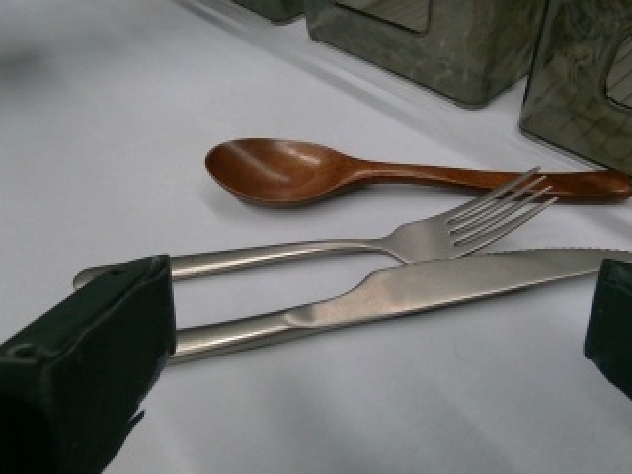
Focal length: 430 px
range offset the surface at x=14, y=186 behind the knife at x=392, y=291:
8.3 cm
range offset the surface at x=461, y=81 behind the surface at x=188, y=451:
8.5 cm
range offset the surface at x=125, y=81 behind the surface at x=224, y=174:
10.7 cm
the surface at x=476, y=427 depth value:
12.4 cm
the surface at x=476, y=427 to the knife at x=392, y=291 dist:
5.3 cm
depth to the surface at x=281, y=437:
13.2 cm
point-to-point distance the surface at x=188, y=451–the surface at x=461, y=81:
20.4 cm
